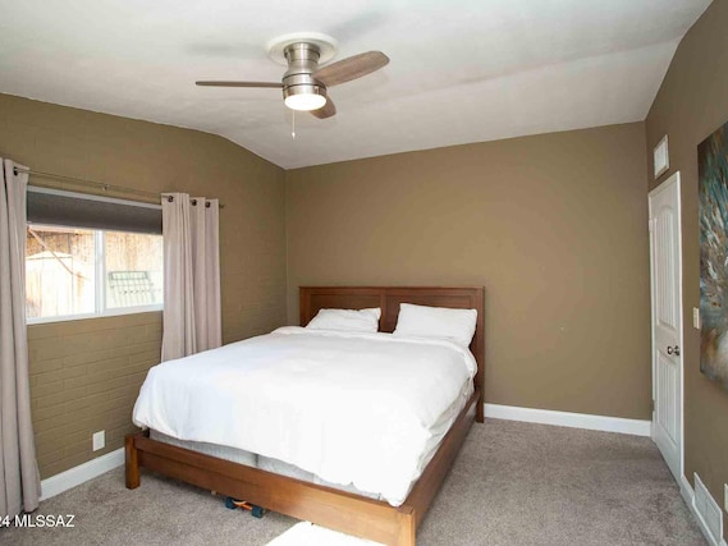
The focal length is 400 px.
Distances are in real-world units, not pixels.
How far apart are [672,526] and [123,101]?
4.11 meters

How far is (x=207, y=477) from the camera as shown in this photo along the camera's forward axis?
2.26 m

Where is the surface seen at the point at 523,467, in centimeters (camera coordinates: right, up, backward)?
(110, -133, -270)

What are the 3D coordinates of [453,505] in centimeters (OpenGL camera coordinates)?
(52, -134, -228)

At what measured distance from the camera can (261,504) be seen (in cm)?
210

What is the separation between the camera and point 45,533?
2.14 metres

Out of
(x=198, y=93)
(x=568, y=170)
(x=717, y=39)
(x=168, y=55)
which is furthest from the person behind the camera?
(x=568, y=170)

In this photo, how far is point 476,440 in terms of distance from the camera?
10.3 ft

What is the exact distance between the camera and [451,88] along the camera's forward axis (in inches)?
110

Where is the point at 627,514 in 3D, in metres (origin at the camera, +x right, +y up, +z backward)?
(1.45, -1.32, -2.15)

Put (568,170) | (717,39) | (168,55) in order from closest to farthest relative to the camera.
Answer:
(717,39) < (168,55) < (568,170)

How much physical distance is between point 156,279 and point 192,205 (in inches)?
26.7

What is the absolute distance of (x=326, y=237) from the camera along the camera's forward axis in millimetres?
4467

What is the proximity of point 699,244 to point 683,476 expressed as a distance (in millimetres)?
1371

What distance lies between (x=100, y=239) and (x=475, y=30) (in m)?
2.78

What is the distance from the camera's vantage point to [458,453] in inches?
115

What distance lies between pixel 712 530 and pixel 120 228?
154 inches

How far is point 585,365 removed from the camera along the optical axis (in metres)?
3.36

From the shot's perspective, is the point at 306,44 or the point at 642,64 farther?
the point at 642,64

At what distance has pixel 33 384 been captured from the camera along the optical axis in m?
2.46

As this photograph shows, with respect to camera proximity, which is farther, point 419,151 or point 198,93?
point 419,151

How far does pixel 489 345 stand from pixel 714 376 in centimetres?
195

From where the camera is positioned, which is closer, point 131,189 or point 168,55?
point 168,55
